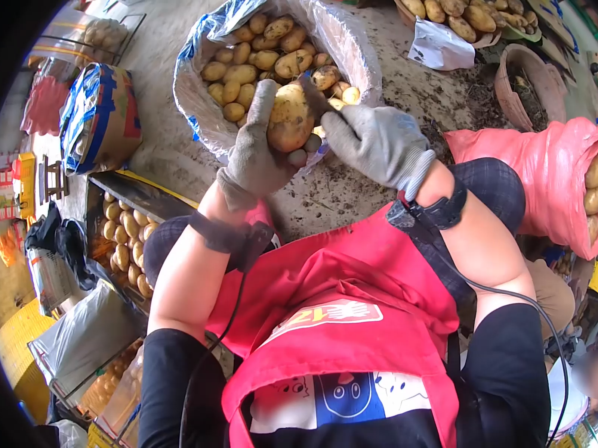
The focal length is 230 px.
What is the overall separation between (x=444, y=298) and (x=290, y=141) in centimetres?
34.2

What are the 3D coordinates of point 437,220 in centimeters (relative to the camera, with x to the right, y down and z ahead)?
(15.0, -0.6, 21.8)

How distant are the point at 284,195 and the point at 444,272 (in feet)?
1.69

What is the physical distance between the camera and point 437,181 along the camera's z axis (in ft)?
0.68

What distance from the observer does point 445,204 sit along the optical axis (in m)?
0.21

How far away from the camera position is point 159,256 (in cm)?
29.5

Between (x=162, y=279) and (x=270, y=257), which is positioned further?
(x=270, y=257)

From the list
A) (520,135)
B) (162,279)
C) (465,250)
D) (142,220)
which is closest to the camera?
(465,250)

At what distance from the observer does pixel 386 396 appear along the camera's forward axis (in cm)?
16.0

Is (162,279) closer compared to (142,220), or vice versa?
(162,279)

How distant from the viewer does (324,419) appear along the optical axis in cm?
15.4

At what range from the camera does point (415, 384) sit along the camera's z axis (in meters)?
0.15

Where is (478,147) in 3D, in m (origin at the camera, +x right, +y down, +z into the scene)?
(0.508, -0.236, 0.485)

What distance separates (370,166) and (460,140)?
1.768 ft

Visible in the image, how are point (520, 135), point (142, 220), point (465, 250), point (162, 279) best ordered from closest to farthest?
point (465, 250) → point (162, 279) → point (520, 135) → point (142, 220)

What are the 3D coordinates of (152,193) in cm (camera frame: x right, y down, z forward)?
(-50.5, -10.9, 66.7)

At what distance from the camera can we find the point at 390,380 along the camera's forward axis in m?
0.17

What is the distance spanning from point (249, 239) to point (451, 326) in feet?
1.24

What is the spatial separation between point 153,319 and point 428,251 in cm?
42.4

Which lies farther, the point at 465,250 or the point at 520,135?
the point at 520,135

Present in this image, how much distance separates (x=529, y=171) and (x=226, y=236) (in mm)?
626

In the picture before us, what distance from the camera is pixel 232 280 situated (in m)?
0.36

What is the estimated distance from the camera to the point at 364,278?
41.2cm
